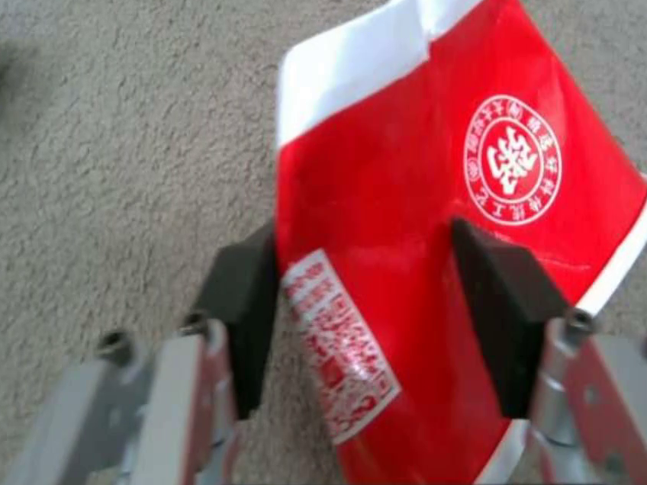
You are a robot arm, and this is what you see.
**Range to the spot at pixel (x=524, y=116) (cm)?**
14.6 cm

**camera distance: the spot at pixel (x=131, y=19) less than the spot at pixel (x=529, y=112)? Return a boolean.**
false

**Find the distance between the spot at pixel (x=230, y=261) and the camera. Answer in cm.**
10.5 cm

**does the spot at pixel (x=639, y=429) exceed 4 cm in distance from the camera
Return a boolean.**
true

**Could you check if the spot at pixel (x=597, y=245) is closer to the camera than 20 cm? Return a boolean.**
true

**What's the z-distance of the spot at pixel (x=494, y=281) from the camera (cm)?**
9.8 cm

